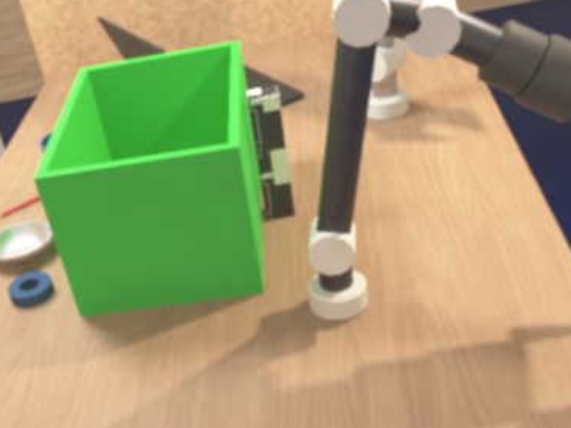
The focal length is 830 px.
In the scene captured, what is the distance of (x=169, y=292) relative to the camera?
1110 millimetres

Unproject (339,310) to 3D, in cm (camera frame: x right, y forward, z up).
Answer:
(6.6, 103.8, -12.1)

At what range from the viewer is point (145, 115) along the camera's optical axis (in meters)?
1.38

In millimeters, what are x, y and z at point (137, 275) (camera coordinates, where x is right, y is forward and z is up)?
(-199, 1094, -81)

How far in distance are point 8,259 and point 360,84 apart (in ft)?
2.08

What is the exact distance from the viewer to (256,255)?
1.09 m

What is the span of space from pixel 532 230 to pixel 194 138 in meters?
0.56

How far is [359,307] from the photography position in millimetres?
1047

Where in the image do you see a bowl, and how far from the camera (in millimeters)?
[19, 242], 1317 millimeters

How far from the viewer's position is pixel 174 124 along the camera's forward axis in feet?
4.55

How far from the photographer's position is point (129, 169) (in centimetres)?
101.5

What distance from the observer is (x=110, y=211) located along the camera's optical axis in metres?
1.04

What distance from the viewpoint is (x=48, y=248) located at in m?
1.30

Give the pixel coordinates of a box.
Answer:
(270,152)
